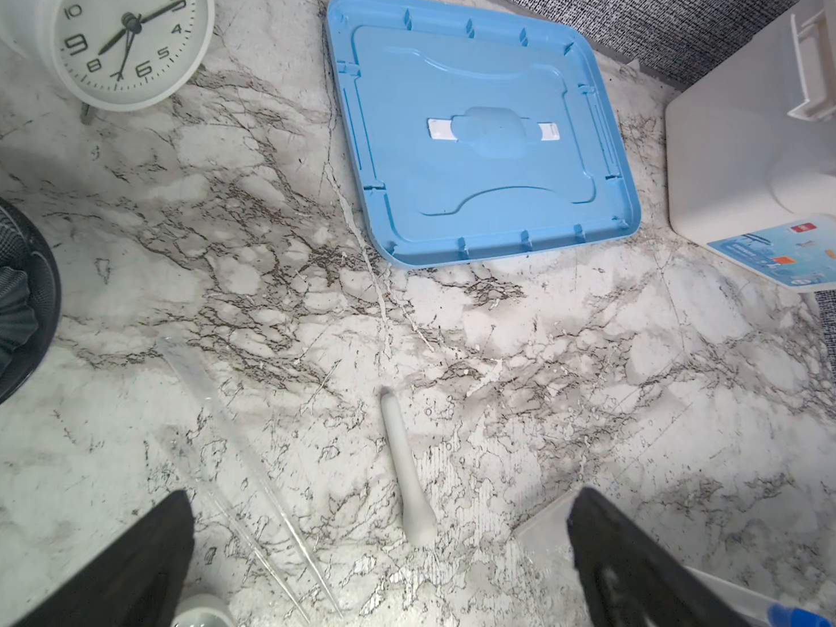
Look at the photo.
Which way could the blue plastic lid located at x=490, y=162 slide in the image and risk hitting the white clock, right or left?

Left

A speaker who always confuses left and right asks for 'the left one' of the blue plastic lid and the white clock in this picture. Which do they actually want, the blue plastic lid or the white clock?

The blue plastic lid

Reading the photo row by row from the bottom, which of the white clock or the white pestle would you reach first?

The white pestle

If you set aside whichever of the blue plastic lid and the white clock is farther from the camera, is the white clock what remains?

Yes

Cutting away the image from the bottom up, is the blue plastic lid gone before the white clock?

Yes

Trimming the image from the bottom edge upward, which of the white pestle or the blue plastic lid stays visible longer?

The blue plastic lid

